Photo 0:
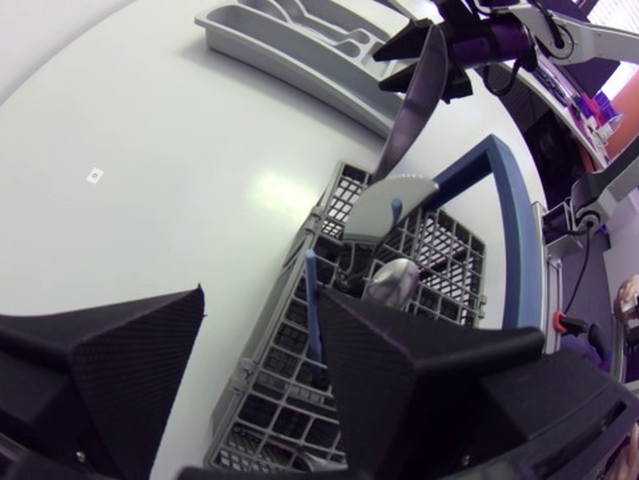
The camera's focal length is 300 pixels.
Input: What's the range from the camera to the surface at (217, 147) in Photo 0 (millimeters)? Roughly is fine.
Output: About 319 mm.
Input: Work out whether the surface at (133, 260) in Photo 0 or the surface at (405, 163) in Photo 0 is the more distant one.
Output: The surface at (405, 163) in Photo 0.
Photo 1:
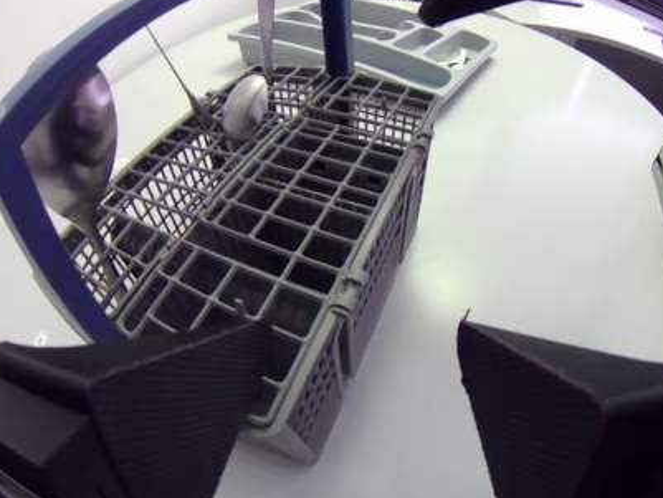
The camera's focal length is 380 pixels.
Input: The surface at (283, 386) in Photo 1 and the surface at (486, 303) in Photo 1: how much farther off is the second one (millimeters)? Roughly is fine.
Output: About 152 mm.
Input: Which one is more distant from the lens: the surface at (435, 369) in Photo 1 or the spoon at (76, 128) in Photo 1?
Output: The surface at (435, 369) in Photo 1.
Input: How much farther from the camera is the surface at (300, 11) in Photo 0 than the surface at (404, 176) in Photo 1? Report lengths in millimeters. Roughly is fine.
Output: 278 mm.
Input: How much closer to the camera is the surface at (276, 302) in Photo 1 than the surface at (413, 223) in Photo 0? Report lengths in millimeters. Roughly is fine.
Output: 83 mm.
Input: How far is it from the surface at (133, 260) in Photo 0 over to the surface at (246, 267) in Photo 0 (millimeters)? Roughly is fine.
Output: About 111 mm.
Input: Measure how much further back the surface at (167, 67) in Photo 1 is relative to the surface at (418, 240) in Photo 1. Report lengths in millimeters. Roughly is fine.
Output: About 280 mm.
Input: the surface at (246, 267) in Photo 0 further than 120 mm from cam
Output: Yes.
